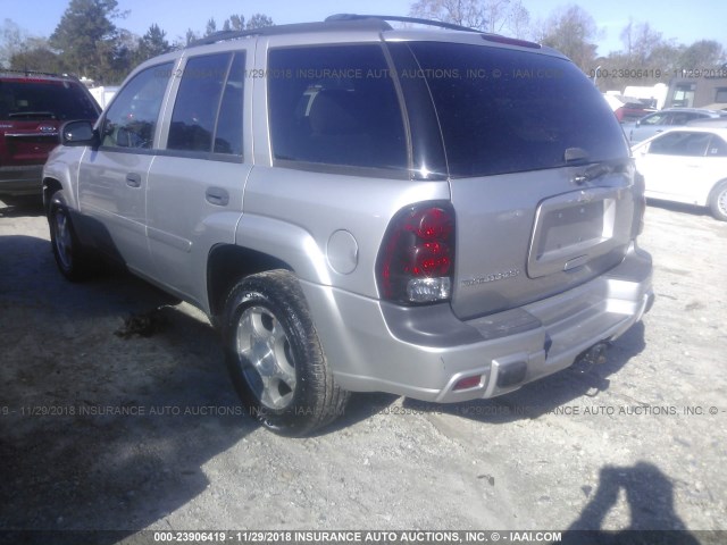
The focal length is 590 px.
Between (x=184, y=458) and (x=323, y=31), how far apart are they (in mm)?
2180

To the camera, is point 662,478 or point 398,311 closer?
point 398,311

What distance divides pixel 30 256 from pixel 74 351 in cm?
279

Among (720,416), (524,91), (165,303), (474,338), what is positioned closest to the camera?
(474,338)

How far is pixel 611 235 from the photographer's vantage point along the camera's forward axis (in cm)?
308

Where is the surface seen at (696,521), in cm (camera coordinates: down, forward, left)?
(107, 253, -143)

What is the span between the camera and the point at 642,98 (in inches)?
1535

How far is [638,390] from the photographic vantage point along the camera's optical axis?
3645mm

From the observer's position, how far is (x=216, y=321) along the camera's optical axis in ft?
11.2

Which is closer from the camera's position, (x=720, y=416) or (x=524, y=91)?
(x=524, y=91)

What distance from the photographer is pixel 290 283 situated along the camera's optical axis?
2760 mm

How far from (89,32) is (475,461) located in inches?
2543

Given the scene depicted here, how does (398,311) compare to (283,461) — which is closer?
(398,311)

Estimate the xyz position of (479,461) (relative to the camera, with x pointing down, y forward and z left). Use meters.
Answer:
(0.94, 2.91, -0.58)

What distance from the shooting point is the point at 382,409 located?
3379 mm

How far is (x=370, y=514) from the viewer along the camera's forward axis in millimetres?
2541

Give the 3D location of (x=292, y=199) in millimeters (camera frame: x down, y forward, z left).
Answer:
(-328, 2637, 318)

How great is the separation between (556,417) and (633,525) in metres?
0.86

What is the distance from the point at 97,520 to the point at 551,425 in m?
2.29

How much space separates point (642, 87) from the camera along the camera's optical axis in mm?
42375

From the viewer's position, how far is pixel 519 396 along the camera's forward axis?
3.51 m

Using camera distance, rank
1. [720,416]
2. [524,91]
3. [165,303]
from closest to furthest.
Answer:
[524,91] < [720,416] < [165,303]

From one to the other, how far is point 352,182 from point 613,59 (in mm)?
63764
